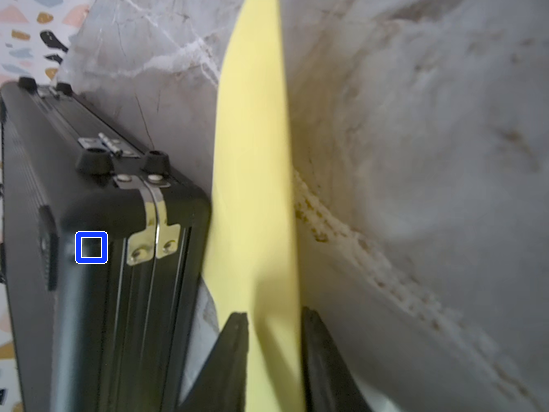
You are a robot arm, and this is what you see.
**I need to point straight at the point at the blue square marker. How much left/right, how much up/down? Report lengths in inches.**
Left by 2.7 inches and up by 0.7 inches.

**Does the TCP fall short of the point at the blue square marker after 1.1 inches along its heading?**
No.

